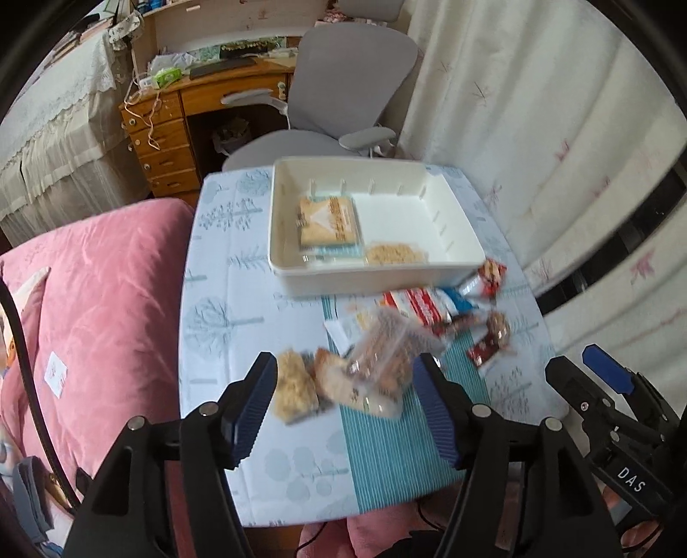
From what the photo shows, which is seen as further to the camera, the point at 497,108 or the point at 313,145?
the point at 313,145

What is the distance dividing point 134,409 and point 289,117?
3.605ft

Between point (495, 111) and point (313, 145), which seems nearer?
point (495, 111)

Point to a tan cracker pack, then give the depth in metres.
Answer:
(327, 222), 0.420 metres

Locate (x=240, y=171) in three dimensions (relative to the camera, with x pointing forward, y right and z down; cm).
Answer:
(51.0, -22.4, -26.2)

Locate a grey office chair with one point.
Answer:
(344, 94)

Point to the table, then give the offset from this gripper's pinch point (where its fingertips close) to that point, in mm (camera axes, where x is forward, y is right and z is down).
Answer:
(223, 301), offset (232, -176, -19)

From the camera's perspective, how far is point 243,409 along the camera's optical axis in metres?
0.075

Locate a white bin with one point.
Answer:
(455, 257)

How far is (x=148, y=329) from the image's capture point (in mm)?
474

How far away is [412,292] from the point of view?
37.3cm

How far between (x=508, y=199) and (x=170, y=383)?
2.861 feet

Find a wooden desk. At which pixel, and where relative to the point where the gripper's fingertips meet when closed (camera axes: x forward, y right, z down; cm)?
(172,129), offset (72.9, -78.2, -77.5)

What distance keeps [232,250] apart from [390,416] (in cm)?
34.6

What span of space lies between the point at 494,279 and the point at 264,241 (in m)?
0.382

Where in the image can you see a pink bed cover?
(95,301)

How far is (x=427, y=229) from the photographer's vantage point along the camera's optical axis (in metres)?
0.476

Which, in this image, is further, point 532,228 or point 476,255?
point 532,228

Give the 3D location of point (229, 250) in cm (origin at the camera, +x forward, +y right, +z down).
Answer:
(40.7, -18.7, -6.6)

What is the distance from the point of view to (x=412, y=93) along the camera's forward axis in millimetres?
587

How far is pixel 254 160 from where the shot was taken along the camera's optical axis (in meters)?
0.810

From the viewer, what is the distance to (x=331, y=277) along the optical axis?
1.059 feet

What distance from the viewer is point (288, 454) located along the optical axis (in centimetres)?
27.5
